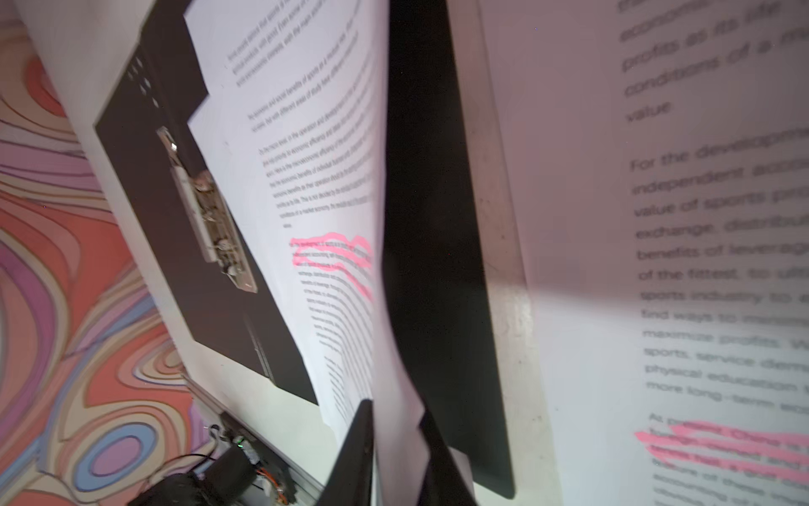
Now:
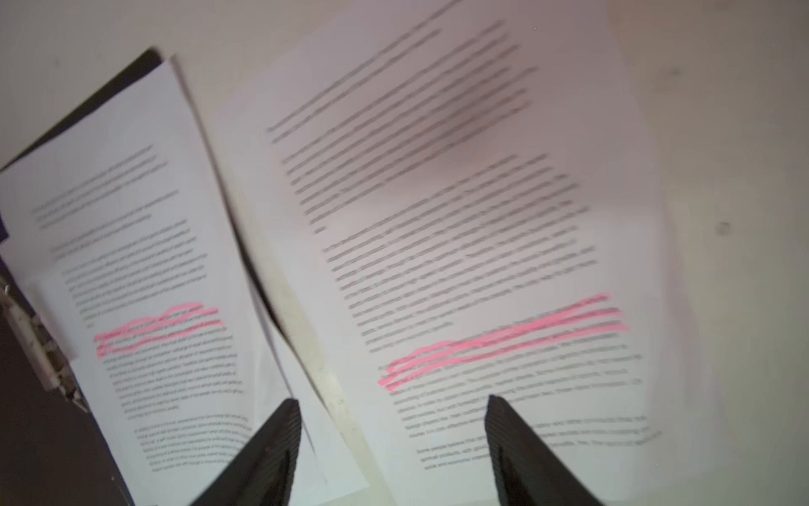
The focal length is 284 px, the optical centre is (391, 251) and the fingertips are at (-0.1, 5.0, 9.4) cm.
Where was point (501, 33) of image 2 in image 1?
out of view
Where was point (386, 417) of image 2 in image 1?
[629, 491]
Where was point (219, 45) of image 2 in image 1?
out of view
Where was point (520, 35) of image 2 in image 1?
out of view
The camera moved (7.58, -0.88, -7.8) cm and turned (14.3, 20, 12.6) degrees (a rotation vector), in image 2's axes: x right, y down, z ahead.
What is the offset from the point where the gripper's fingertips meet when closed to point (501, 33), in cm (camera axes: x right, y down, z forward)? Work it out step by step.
Same point in image 1: out of view, so can't triangulate
Estimated depth ~ 14.0 cm
Right of the camera ~ 5.4 cm
Down from the camera ~ -10.1 cm
Offset = (right, down, depth) - fingertips = (5.4, -10.1, 14.0) - (-0.1, 5.0, 9.4) = (5.5, -15.1, 4.6) cm
Would closing now pinch that exact spot? no
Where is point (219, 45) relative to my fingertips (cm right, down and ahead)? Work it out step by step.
Same point in image 1: out of view, so can't triangulate
Estimated depth ~ 17.1 cm
Right of the camera ~ -10.4 cm
Down from the camera ~ -11.7 cm
Offset = (right, down, depth) - fingertips = (-10.4, -11.7, 17.1) - (-0.1, 5.0, 9.4) = (-10.3, -16.7, 7.7) cm
Would closing now pinch that exact spot? no
